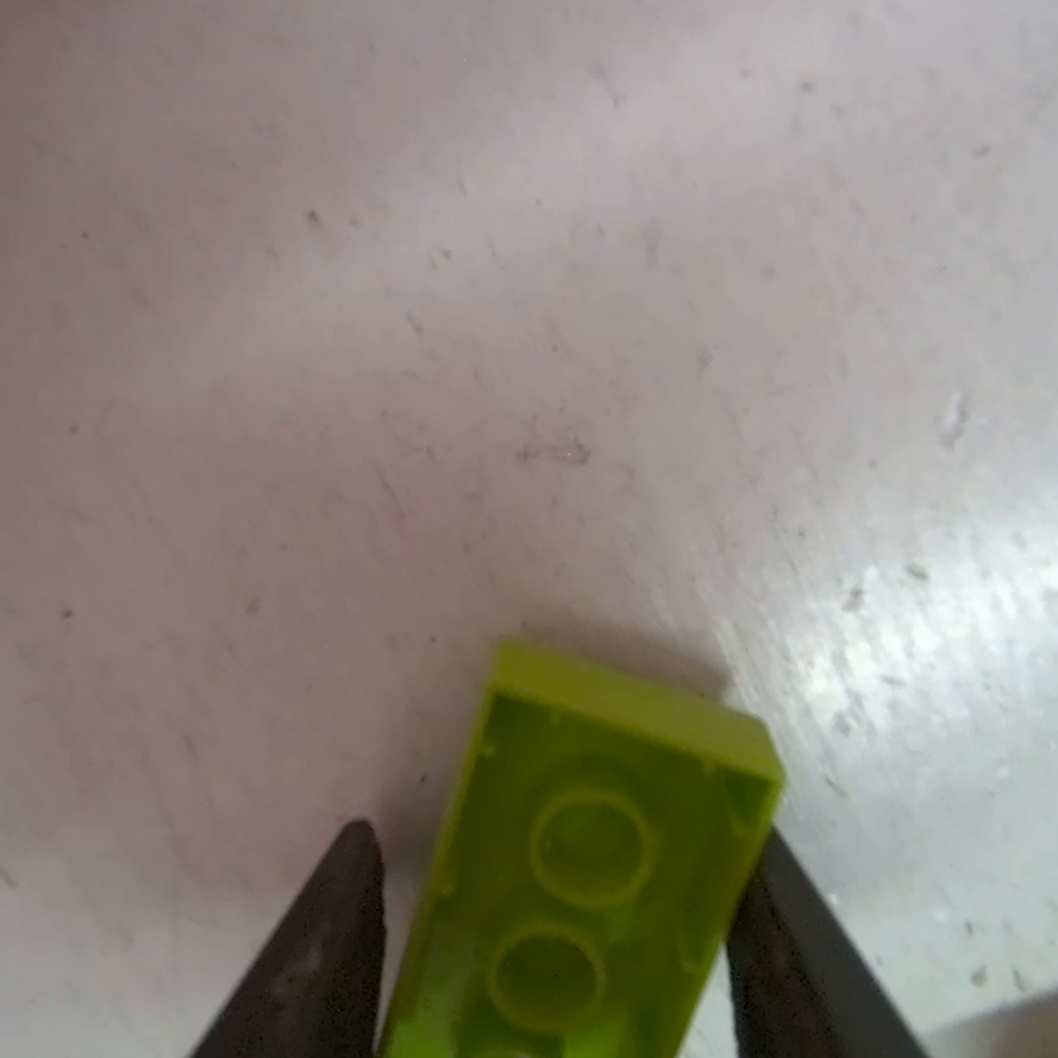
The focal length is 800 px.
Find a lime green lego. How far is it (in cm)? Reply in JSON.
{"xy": [617, 794], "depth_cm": 8.1}
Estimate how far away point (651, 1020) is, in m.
0.087
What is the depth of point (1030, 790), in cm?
9.4
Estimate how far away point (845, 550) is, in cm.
8.9
